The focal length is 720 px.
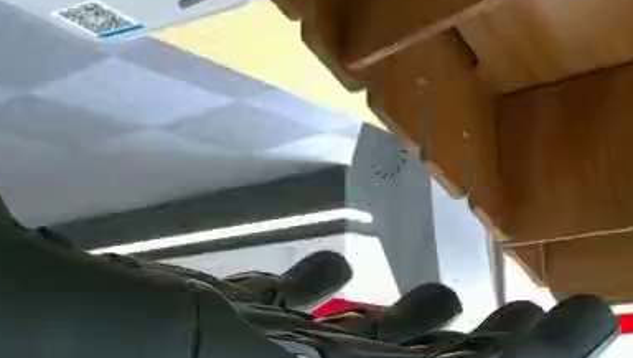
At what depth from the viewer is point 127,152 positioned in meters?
3.170

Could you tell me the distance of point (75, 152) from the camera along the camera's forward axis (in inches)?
124.82

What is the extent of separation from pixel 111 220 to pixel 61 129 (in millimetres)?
1368

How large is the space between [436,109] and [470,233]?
1306 millimetres

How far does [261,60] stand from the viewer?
374 mm

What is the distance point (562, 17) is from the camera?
0.198m

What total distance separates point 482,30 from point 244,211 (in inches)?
138.41

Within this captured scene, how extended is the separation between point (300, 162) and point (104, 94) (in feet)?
3.427

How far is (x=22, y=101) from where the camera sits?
2592 mm

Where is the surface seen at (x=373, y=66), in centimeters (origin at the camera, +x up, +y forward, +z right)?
(2.9, 18.0, 1.5)

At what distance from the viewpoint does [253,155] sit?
3.213 m

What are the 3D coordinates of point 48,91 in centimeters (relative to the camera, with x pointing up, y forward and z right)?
(29.4, 250.1, -87.2)

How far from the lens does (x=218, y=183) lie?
144.01 inches

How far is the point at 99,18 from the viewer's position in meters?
0.275

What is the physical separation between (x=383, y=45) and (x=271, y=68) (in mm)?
230

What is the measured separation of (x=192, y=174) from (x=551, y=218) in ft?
10.926

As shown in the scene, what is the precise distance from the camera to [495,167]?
0.738 ft

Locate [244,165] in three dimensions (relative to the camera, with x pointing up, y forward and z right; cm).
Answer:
(6.4, 336.4, -31.4)
